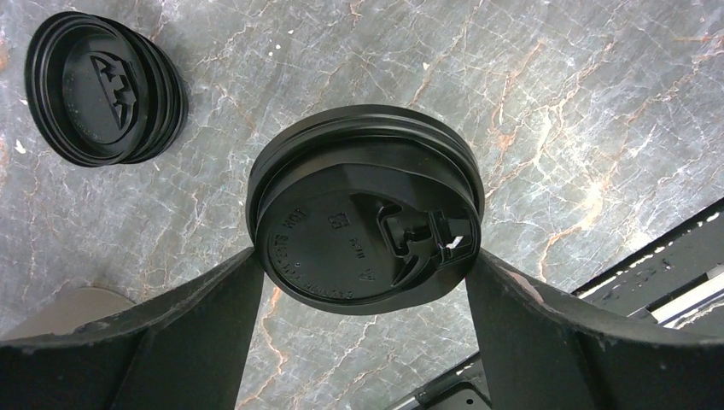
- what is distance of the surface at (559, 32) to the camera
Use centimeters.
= 24.1
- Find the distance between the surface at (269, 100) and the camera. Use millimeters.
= 269
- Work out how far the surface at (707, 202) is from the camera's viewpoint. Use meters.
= 0.268
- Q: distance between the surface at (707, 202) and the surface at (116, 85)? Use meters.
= 0.414
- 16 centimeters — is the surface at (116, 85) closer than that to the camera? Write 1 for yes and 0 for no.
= 0
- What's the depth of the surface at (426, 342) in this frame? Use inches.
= 12.7
